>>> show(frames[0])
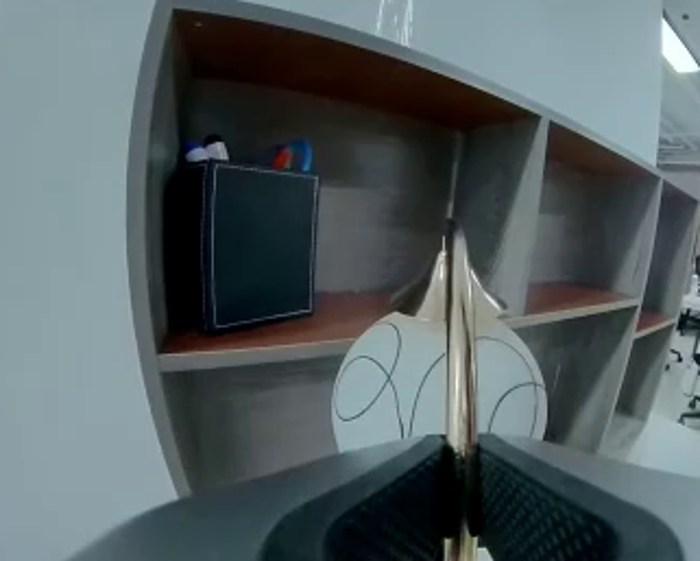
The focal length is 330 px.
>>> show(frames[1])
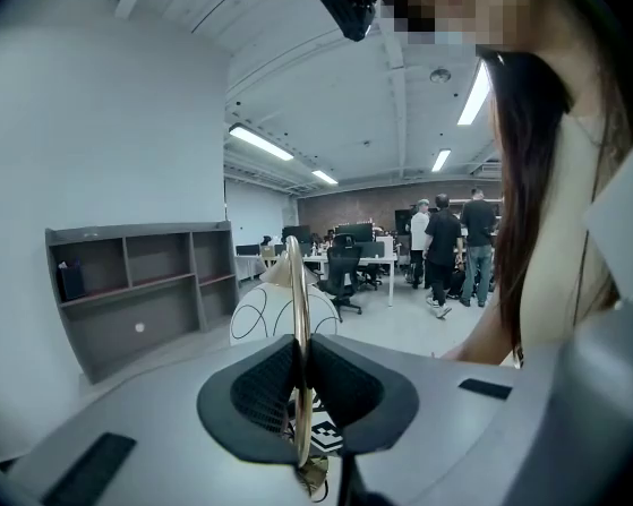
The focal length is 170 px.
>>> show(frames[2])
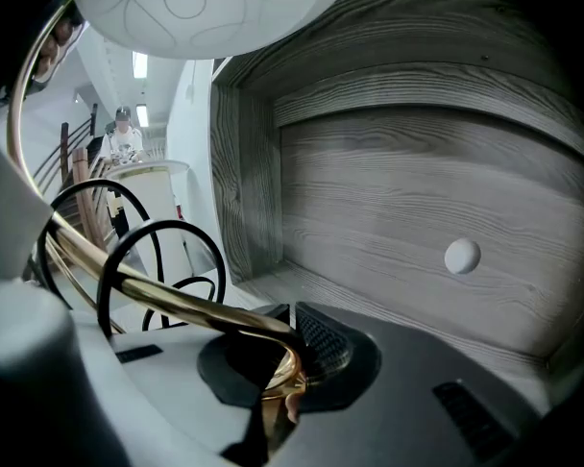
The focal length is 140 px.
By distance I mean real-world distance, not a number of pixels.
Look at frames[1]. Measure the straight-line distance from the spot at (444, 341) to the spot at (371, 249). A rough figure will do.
58 in
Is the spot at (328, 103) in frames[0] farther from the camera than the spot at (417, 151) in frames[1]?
Nope
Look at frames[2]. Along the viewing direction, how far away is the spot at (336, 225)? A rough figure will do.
9 in
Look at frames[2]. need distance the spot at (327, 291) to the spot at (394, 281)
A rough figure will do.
4 in
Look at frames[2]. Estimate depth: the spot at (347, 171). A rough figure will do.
7 in
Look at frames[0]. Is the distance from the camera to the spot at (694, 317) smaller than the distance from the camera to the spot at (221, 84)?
Nope
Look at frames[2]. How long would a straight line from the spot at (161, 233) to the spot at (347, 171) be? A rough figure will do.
35 in
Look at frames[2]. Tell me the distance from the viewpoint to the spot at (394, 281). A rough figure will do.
7 in
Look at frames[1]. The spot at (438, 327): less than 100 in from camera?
Yep
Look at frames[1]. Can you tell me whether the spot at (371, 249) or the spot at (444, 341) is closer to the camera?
The spot at (444, 341)
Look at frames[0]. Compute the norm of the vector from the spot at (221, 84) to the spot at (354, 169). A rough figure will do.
6 in
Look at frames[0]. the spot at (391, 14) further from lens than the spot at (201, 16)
Yep
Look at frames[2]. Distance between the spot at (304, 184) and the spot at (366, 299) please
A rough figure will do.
8 in
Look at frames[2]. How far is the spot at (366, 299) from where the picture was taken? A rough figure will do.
8 in
